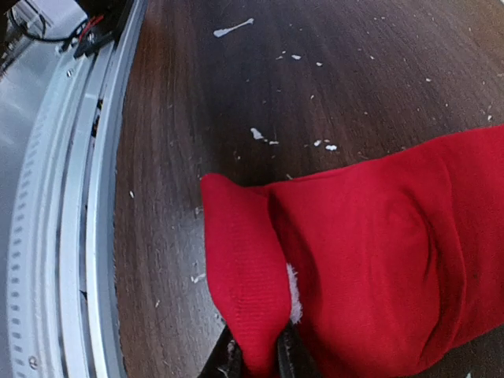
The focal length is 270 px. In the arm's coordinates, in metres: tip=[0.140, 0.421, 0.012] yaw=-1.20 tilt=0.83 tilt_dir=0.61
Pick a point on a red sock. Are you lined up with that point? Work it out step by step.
Red sock: at (390, 239)
Spot straight below the gripper: (259, 331)
Gap right in the picture ≈ 0.052 m
Gap up in the picture ≈ 0.030 m
Picture right, in the arm's axes = (cos(yaw), sin(yaw)) = (cos(-1.20), sin(-1.20)) = (0.362, -0.932)
Picture up, in the arm's axes = (-sin(yaw), cos(yaw)) = (0.932, 0.362)
Move = gap right × picture right + gap up × picture up = 0.052 × (0.362, -0.932) + 0.030 × (0.932, 0.362) = (0.047, -0.038) m
Target = tip + move = (0.140, 0.421) + (0.047, -0.038) = (0.187, 0.383) m
Length of the move = √(0.047² + (-0.038)²) = 0.060 m
Lined up (within 0.02 m)? 0.060 ≥ 0.02, so no
